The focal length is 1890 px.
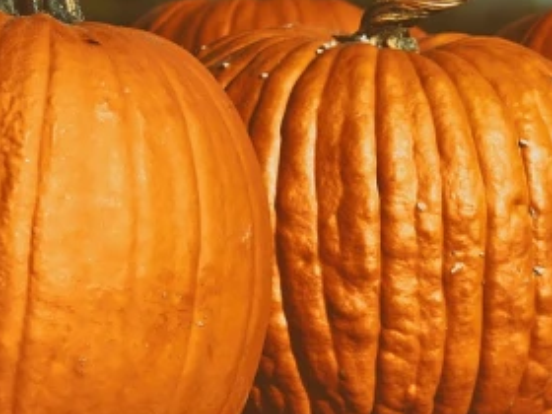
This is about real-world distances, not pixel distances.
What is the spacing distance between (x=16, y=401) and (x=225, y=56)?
0.83 m

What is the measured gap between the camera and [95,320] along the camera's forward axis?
2272mm

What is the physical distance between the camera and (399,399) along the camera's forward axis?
2.68m

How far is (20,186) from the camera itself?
2.24 metres

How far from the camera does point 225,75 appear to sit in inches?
112

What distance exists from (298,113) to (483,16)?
5617 mm

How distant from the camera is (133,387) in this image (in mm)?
2312

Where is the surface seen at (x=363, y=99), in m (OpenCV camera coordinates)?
(0.12, -0.15, 2.68)

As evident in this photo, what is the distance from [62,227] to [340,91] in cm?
60

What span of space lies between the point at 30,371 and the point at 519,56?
38.7 inches

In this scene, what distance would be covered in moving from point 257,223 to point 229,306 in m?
0.13

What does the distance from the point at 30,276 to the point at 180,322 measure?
0.68 feet

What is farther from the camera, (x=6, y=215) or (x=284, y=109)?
(x=284, y=109)

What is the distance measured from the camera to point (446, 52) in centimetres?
284

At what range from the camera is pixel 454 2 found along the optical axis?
2.79 meters

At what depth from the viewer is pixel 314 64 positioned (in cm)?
278

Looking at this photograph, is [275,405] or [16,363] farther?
[275,405]

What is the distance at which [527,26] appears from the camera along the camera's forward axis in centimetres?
348

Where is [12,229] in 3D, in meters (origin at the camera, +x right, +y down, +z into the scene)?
(-0.31, 0.03, 2.23)

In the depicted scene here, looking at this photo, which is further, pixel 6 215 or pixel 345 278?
pixel 345 278

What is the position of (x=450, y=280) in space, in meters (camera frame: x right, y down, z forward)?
(0.24, 0.10, 2.64)
